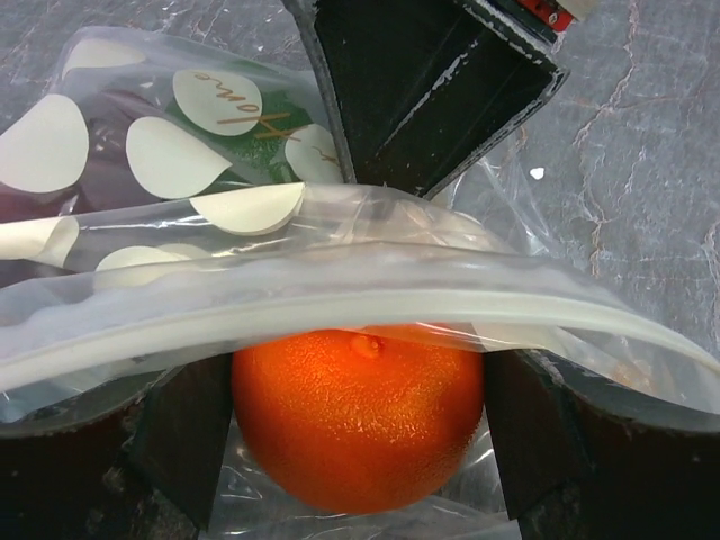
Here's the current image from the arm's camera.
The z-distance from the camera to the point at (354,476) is 0.106 metres.
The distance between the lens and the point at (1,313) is 0.101 metres.
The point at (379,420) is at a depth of 0.106 metres.
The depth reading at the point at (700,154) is 0.205 metres.
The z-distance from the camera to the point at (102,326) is 0.098 metres.
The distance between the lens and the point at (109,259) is 0.114 metres.
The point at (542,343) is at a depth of 0.114 metres.
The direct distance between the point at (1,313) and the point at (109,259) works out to 0.025 metres.
